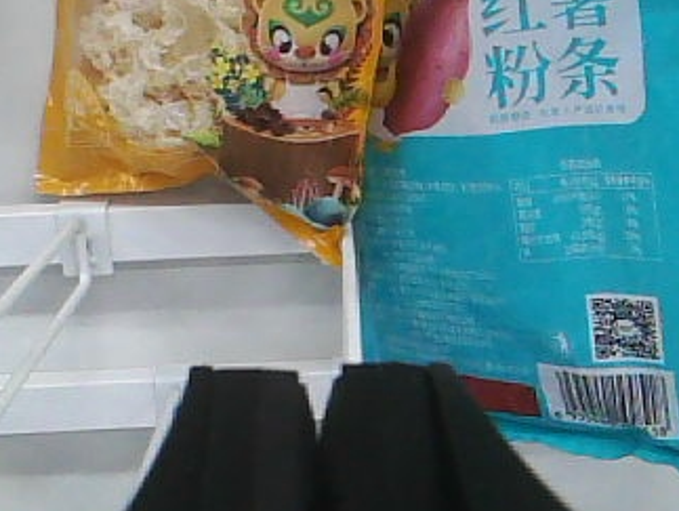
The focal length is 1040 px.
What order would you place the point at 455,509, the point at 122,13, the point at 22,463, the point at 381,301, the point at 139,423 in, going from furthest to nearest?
the point at 22,463
the point at 139,423
the point at 381,301
the point at 122,13
the point at 455,509

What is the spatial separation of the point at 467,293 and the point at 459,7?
130mm

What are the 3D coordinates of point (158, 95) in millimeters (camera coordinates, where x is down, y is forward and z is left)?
(-73, 468, 83)

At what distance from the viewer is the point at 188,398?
4.39 inches

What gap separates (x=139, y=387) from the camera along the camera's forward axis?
1.873ft

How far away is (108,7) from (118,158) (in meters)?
0.078

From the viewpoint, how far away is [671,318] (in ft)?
1.439

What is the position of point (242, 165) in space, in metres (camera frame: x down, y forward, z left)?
(-0.040, 0.461, 0.043)

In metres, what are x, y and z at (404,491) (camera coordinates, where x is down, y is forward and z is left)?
(0.021, 0.098, -0.006)

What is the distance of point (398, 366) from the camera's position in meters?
0.119

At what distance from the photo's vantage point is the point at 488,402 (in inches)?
19.62

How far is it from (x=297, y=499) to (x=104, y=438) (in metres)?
0.538

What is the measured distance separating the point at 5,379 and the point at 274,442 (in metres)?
0.508

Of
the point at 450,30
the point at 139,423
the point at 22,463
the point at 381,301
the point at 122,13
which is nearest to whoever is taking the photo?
the point at 450,30

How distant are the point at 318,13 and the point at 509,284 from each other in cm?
14.5

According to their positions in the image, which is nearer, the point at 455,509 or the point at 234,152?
the point at 455,509

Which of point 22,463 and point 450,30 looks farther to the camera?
point 22,463

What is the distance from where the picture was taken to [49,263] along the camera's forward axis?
0.544 meters

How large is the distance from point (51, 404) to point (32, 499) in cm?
8.7

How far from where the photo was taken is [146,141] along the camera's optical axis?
48.1cm

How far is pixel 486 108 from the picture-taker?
0.434 metres

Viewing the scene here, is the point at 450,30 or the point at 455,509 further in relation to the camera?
the point at 450,30

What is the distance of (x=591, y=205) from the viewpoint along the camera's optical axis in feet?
1.431
